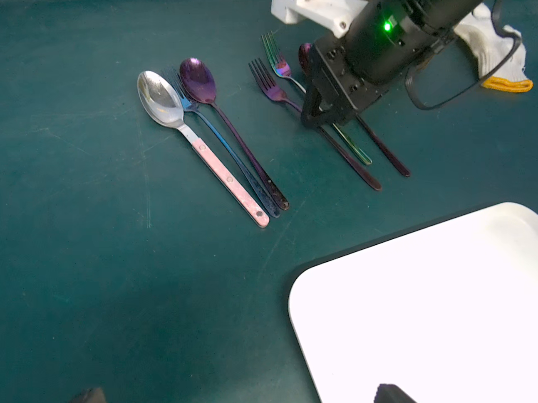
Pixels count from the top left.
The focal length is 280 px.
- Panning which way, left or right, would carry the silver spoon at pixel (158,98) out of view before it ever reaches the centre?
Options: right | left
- right
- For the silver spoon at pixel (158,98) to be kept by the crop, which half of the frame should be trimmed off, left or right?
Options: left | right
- right
